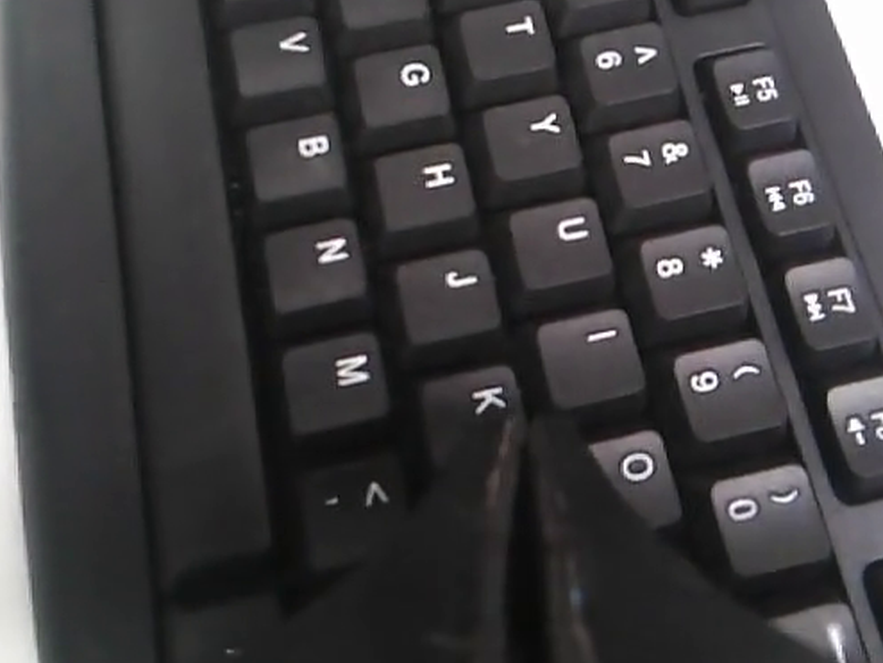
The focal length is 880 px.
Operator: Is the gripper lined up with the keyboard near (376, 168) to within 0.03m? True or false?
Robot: False
